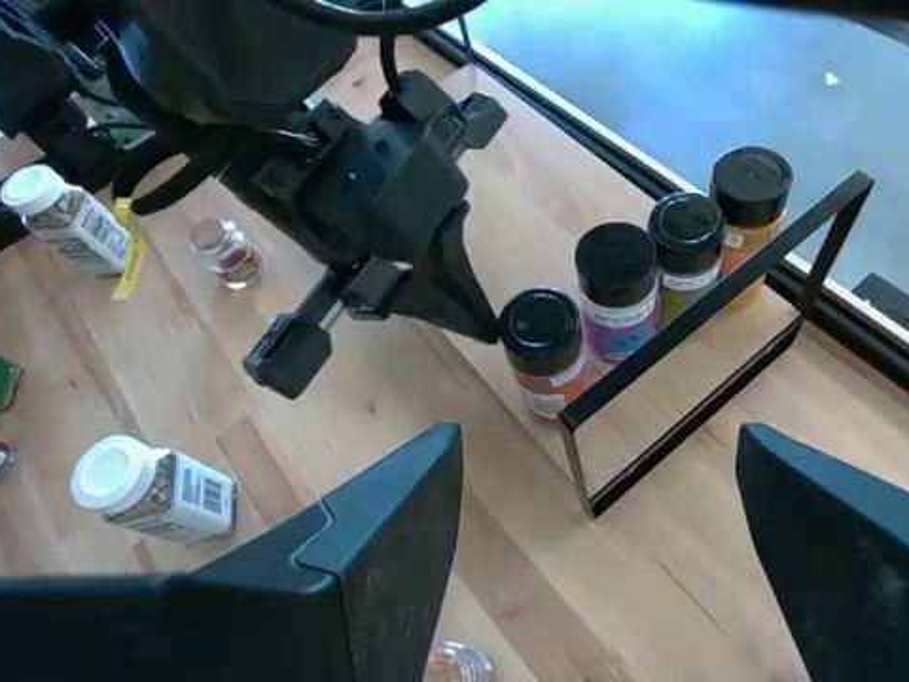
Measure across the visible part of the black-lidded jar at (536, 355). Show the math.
Actual span ≈ 4.0 cm
Opposite edges: (510, 363), (581, 342)
Apparent span = √((581 − 510)² + (363 − 342)²) = 74 px
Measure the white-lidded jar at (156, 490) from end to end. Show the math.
Actual span ≈ 10.6 cm
Opposite edges: (76, 466), (234, 515)
Apparent span = √((234 − 76)² + (515 − 466)²) = 165 px
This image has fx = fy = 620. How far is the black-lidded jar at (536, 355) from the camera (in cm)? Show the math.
Depth = focal length × actual span / apparent span = 620 × 4.0 / 74 = 33.5 cm
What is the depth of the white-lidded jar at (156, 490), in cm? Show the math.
Depth = focal length × actual span / apparent span = 620 × 10.6 / 165 = 39.8 cm
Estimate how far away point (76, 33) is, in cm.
21.2
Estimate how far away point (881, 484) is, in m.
0.08
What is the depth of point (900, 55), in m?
1.70
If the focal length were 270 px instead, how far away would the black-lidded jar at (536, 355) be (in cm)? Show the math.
Depth = focal length × actual span / apparent span = 270 × 4.0 / 74 = 14.6 cm
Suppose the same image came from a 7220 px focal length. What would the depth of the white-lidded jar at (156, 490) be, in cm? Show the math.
Depth = focal length × actual span / apparent span = 7220 × 10.6 / 165 = 463.8 cm
